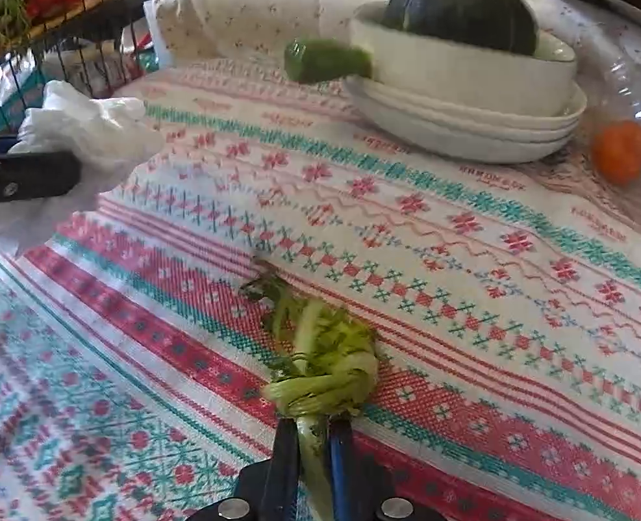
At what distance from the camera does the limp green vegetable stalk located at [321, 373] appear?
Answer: 12.0 centimeters.
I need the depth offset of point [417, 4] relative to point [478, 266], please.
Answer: 3.6 centimeters.
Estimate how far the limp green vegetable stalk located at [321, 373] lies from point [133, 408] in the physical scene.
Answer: 7.1 centimeters.
